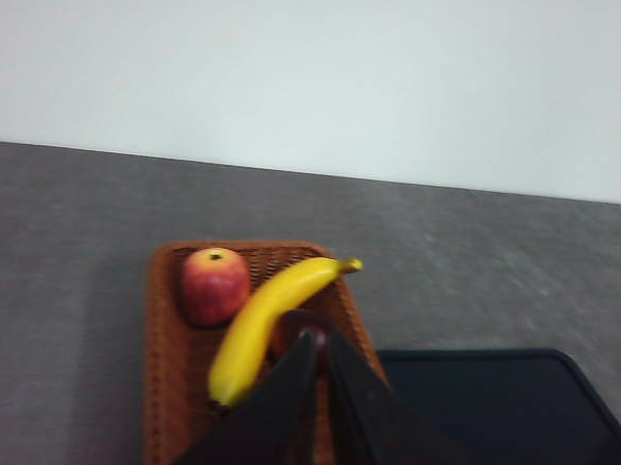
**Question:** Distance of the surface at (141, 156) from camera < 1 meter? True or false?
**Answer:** true

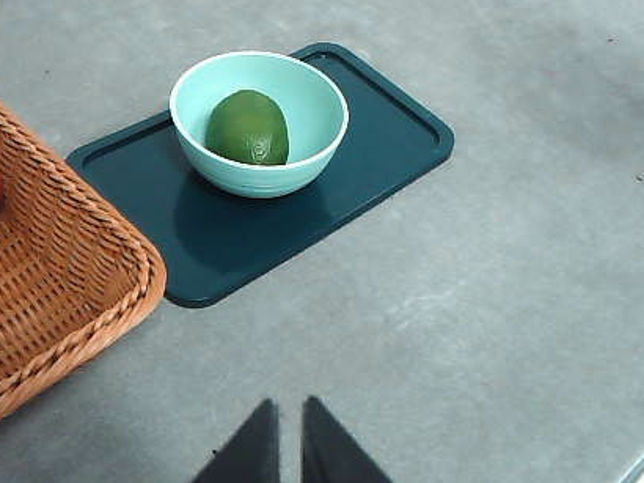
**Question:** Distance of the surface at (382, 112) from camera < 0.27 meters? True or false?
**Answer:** false

